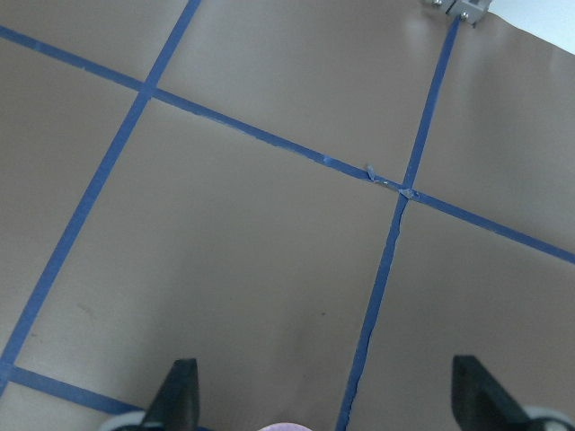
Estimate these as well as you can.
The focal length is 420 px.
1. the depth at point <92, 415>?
About 290 millimetres from the camera.
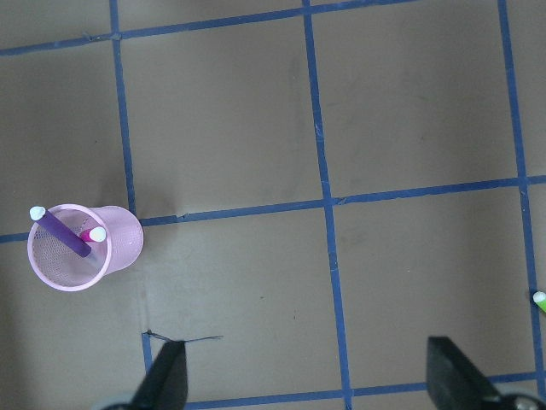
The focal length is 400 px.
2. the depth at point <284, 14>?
About 493 millimetres from the camera.
